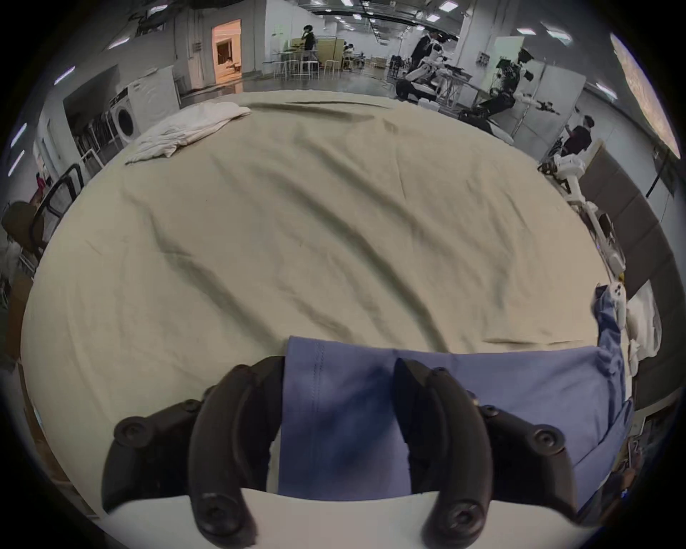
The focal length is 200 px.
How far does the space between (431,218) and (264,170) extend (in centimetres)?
18.6

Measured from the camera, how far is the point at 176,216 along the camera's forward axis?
0.155 m

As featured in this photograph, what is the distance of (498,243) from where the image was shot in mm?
181

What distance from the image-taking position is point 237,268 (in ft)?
0.441

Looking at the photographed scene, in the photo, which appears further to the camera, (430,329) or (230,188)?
(230,188)

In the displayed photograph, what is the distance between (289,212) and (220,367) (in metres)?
0.132

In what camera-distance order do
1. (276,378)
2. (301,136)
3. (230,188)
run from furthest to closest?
(301,136), (230,188), (276,378)

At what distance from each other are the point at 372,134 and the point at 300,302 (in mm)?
295

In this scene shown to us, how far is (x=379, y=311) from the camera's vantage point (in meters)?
0.130

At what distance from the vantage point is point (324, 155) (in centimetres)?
22.0

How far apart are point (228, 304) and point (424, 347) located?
0.433 ft

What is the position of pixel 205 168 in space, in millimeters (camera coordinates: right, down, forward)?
(-178, -138, 198)

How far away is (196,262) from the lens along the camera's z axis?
0.133 metres

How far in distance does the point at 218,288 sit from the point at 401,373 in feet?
0.425

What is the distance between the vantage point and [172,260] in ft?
0.432

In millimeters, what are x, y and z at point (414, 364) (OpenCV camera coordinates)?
(37, 47, 95)

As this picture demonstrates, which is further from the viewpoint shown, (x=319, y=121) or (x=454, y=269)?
(x=319, y=121)

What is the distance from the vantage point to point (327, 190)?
0.606ft

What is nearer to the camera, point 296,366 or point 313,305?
point 296,366

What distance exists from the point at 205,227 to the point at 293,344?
0.132m

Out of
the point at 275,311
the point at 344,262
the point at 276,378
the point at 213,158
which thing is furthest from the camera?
the point at 213,158

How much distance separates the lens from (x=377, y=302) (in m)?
0.132

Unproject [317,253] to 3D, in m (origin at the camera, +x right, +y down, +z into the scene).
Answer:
(-0.019, -0.016, 0.147)
